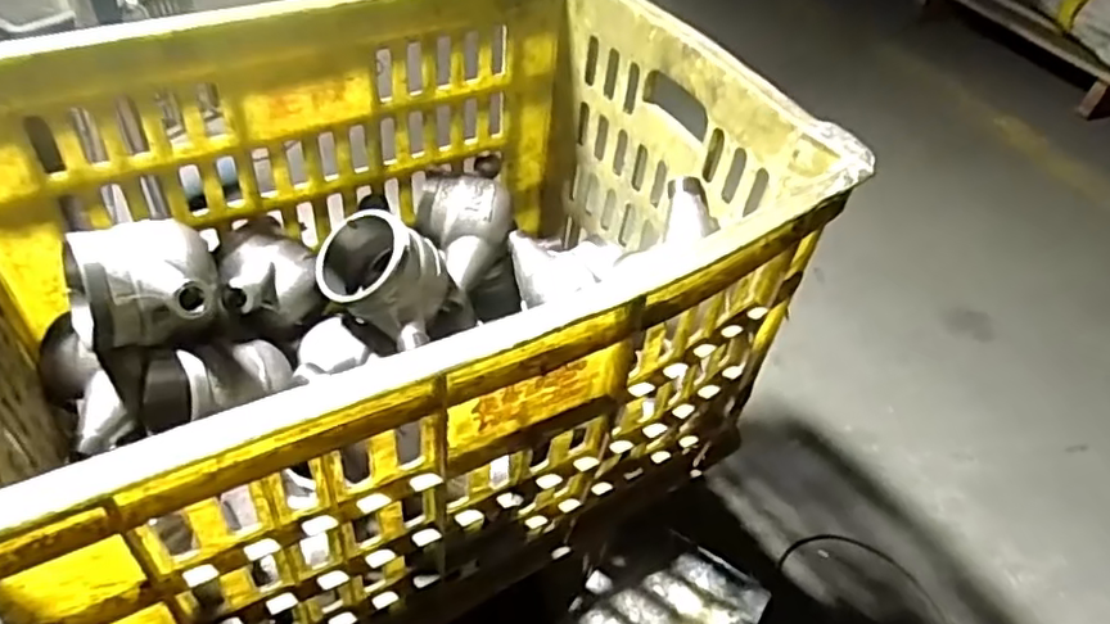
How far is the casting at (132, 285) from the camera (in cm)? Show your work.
Endpoints: (66, 285), (219, 285)
Real span ≈ 10.0 cm
Apparent span = 219 - 66 = 153 px
Focal length ≈ 750 px
Distance = focal length · real span / apparent span = 750 · 10.0 / 153 = 49.0 cm
